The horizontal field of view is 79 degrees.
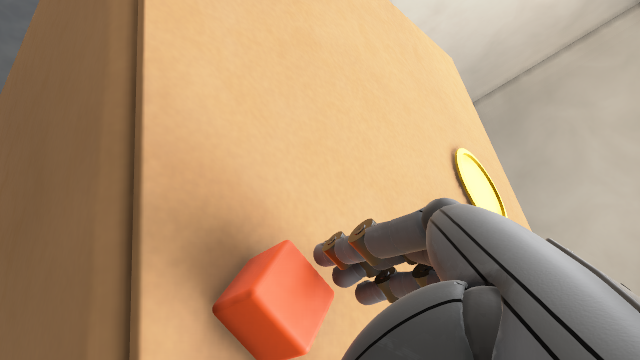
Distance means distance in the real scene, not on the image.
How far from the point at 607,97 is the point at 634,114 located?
19.0 cm

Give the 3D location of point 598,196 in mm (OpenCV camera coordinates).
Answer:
(1726, 102, 2419)

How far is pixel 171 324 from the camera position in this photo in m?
0.148

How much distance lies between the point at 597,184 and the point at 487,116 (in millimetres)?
895

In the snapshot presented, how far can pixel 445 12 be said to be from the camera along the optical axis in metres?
2.242

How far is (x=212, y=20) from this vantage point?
25.5 centimetres

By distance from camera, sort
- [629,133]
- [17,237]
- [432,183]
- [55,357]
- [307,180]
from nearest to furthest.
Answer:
[55,357], [307,180], [17,237], [432,183], [629,133]

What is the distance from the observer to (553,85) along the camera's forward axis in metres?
2.732

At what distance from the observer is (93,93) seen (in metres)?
0.211

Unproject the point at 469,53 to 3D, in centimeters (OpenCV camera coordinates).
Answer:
(99.5, -84.2, 259.7)

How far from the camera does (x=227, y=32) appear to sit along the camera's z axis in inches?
10.28

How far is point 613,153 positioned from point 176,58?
9.513 ft

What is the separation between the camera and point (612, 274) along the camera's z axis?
229.4cm

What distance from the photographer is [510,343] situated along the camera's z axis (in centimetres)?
6.5

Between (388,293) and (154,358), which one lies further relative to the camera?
(388,293)

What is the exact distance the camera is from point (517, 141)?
2825 mm

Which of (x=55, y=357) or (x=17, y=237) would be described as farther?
(x=17, y=237)

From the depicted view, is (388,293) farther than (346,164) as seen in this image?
No

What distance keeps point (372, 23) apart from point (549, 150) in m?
2.635

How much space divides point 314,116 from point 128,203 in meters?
0.157

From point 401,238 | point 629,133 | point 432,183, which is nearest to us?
point 401,238

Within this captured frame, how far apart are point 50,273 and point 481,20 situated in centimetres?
262.5

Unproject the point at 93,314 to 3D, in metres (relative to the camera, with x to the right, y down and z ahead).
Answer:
(-0.087, 0.052, 0.150)
